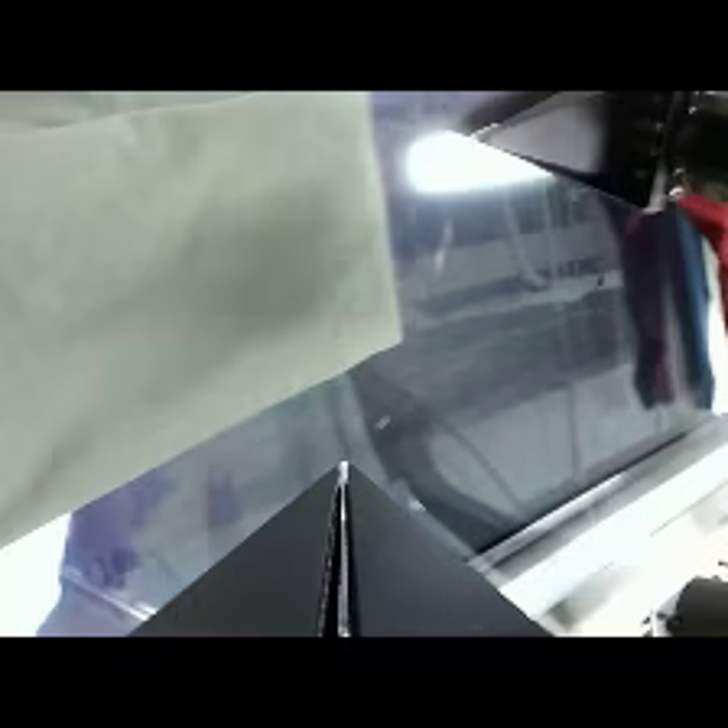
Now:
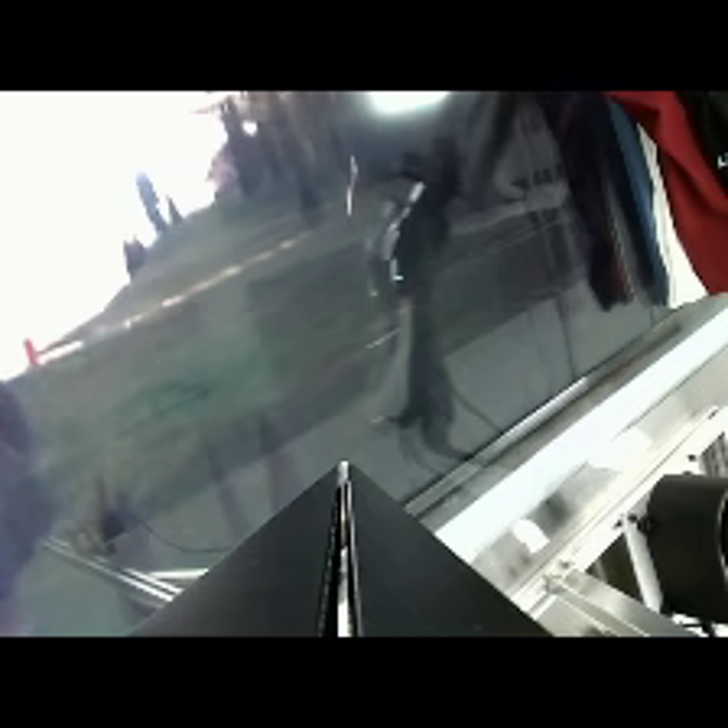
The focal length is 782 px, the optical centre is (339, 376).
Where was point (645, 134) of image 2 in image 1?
[707, 245]
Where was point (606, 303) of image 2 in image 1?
[648, 401]
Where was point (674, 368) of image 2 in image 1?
[710, 473]
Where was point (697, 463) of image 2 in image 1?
[725, 569]
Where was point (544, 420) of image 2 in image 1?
[584, 507]
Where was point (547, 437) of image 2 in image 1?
[586, 524]
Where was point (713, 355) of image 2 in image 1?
out of view
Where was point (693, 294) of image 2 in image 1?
out of view
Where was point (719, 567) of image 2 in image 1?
out of view
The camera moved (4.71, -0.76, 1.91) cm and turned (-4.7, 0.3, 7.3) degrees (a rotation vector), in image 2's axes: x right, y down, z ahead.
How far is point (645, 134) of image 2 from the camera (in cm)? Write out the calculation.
Same point in image 1: (707, 245)
Lens distortion: small
Without the rotation = (707, 245) rotated by (4.7, -0.3, -7.3) degrees = (685, 132)
Disparity in x = 685 - 645 = 40 px
Pixels from centre = 685 - 339 = 346 px
Depth = (focal length * move right - pixels from centre * move ahead) / disparity = (782 * 4.71 - 346 * 1.91) / 40 = (3683.22 - 660.86) / 40 = 3022.36 / 40 = 75.6 cm
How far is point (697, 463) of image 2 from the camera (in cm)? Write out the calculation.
Same point in image 1: (725, 569)
Lens distortion: small
Without the rotation = (725, 569) rotated by (4.7, -0.3, -7.3) degrees = (732, 453)
Disparity in x = 732 - 697 = 35 px
Pixels from centre = 732 - 339 = 393 px
Depth = (focal length * move right - pixels from centre * move ahead) / disparity = (782 * 4.71 - 393 * 1.91) / 35 = (3683.22 - 750.63) / 35 = 2932.59 / 35 = 83.8 cm
